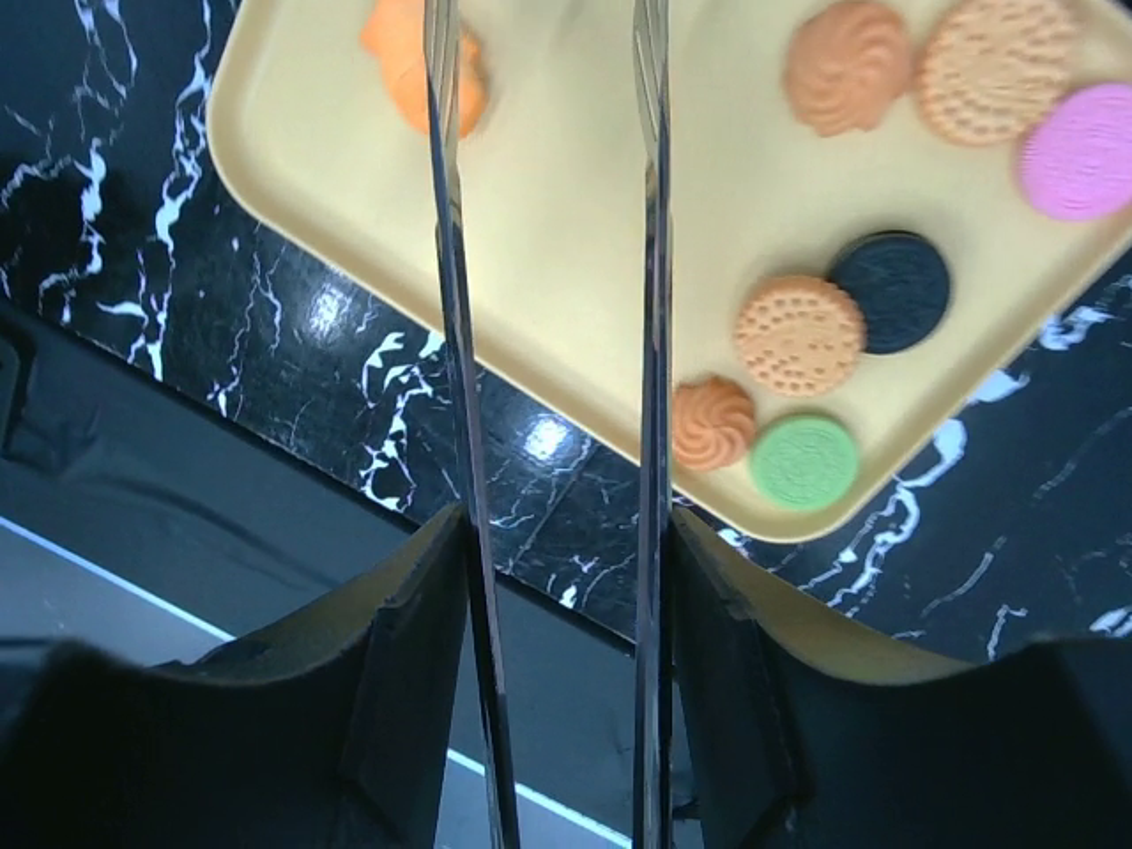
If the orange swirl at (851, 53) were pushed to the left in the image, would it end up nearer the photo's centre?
yes
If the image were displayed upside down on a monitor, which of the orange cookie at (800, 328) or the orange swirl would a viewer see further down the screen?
the orange swirl
